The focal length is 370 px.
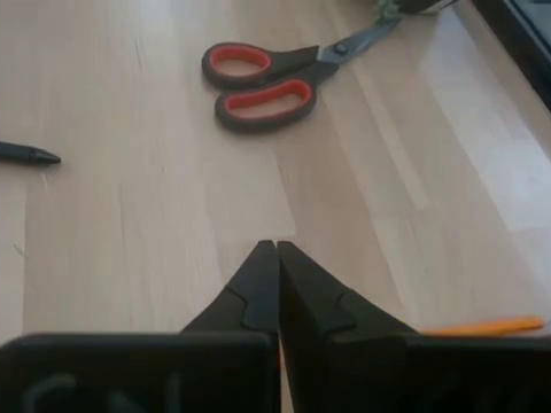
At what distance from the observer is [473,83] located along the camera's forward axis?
317mm

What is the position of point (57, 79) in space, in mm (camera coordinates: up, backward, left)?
(79, -217, 135)

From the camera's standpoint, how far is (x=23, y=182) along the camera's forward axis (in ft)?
0.599

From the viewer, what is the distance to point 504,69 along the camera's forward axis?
33.7 cm

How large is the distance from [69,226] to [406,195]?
20.0 cm

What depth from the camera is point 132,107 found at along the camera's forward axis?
222mm

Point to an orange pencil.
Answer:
[480,327]

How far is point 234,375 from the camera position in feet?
0.111

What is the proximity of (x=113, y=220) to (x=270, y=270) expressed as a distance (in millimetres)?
131

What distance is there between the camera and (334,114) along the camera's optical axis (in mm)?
262

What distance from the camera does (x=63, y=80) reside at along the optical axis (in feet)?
0.714

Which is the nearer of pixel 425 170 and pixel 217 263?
pixel 217 263

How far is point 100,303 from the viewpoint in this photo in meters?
0.168

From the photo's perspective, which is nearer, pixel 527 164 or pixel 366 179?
pixel 366 179

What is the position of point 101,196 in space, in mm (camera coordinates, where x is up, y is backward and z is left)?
(5, -191, 94)

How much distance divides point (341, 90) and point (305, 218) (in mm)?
112

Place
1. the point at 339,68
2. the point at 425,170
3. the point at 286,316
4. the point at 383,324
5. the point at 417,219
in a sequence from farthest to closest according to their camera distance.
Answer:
the point at 339,68, the point at 425,170, the point at 417,219, the point at 286,316, the point at 383,324

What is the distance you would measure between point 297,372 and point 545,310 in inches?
8.64
